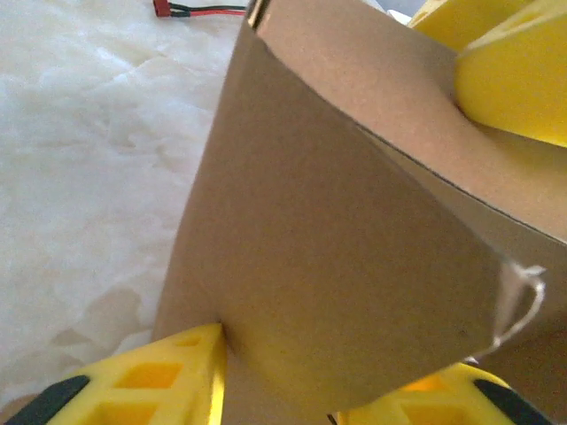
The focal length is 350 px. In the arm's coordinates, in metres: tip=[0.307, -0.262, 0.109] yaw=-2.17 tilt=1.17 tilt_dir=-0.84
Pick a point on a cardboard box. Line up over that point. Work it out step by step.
Cardboard box: pixel (361, 225)
Spot straight below the gripper: (180, 396)
Gap right in the image ≈ -0.016 m, ignoring height (the point only appears right of the landing spot because of the viewpoint)
Gap up in the image ≈ 0.000 m
Image right, in the arm's axes = (cos(yaw), sin(yaw)) = (cos(-2.17), sin(-2.17)) = (-0.564, -0.826)
Image up, in the arm's axes = (-sin(yaw), cos(yaw)) = (0.826, -0.564)
Move = gap right * image right + gap up * image up = -0.016 * (-0.564, -0.826) + 0.000 * (0.826, -0.564) = (0.009, 0.013) m
Target = tip + move = (0.307, -0.262) + (0.009, 0.013) = (0.316, -0.249) m
Length of the move = sqrt(0.009^2 + 0.013^2) = 0.016 m
Lined up before the move (within 0.02 m)? 0.016 < 0.02, so yes
